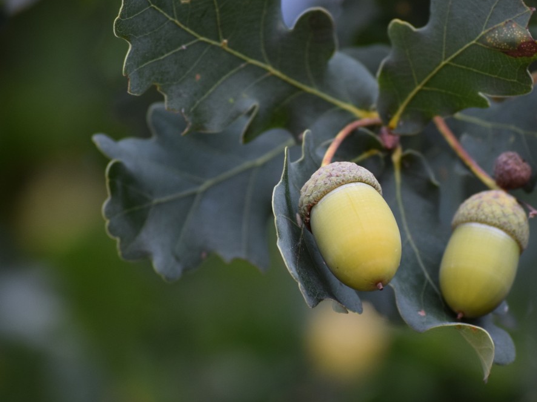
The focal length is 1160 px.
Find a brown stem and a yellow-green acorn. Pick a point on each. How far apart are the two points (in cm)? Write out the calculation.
Brown stem: pixel (464, 154), depth ≈ 27.1 cm
Yellow-green acorn: pixel (351, 224), depth ≈ 22.6 cm
Offset in the image plane ≈ 3.0 cm
Depth offset = 27.1 - 22.6 = 4.5 cm
Total distance = √(offset in the image plane² + depth offset²) = √(3.0² + 4.5²) = 5.4 cm
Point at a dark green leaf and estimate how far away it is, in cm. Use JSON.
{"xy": [191, 193], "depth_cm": 28.6}
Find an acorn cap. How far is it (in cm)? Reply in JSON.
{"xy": [496, 214], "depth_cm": 24.8}
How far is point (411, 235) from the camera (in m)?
0.264
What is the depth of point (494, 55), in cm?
25.2
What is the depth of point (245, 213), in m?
0.286
